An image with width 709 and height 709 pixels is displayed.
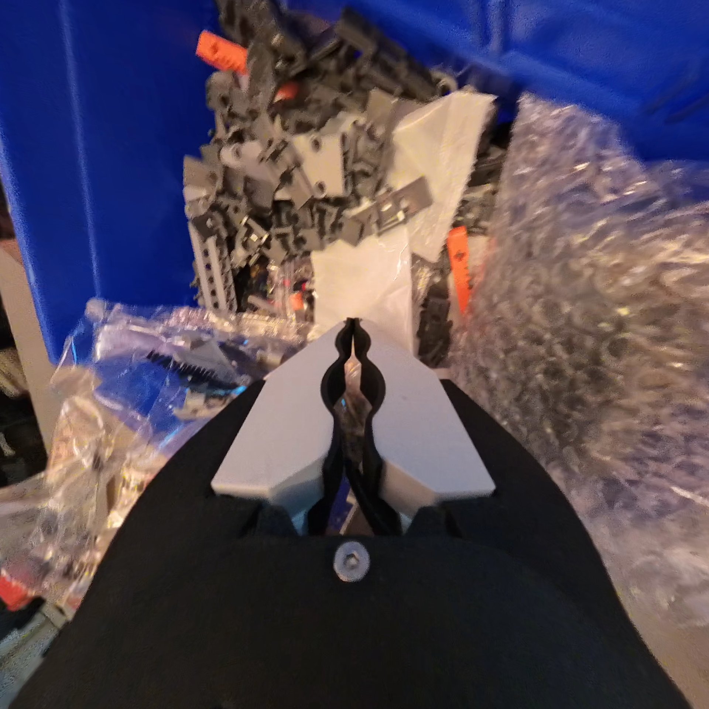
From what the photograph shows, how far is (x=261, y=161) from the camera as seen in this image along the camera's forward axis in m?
0.137

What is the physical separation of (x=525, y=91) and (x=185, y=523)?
0.478 ft

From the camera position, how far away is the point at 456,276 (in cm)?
14.1

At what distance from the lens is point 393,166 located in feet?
0.401

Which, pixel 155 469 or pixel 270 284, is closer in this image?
pixel 155 469

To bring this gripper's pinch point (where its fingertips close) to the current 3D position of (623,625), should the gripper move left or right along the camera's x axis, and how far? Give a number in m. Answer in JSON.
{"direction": "right", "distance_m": 0.041}

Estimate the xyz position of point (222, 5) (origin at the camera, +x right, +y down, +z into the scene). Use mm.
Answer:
(-59, -155, 132)

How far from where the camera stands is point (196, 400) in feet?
0.484

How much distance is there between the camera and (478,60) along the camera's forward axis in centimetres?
9.0

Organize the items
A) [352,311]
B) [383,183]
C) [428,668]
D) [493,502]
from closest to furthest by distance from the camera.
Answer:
[428,668] < [493,502] < [383,183] < [352,311]

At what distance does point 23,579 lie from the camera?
147mm

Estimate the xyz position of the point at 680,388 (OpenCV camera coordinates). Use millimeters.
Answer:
(79, 8, 72)

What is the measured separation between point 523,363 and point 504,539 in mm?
65

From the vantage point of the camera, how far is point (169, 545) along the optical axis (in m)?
0.055

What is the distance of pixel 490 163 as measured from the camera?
115mm

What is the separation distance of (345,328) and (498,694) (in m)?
0.103

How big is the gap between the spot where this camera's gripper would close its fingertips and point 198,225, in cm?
9.9

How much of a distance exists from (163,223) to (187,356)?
8.4 centimetres

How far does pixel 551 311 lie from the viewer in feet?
0.290

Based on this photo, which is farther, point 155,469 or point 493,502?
point 155,469

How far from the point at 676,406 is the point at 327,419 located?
0.289ft

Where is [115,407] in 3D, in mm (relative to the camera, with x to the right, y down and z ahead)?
(-124, 27, 154)

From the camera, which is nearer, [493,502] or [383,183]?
[493,502]

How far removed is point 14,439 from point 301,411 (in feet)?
8.187

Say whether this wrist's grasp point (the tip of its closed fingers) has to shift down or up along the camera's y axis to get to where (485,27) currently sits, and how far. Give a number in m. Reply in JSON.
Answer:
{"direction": "up", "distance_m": 0.068}

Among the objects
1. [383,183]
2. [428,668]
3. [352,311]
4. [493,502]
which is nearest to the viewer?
[428,668]

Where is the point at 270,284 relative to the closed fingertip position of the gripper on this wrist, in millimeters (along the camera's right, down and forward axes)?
(-50, -25, 23)
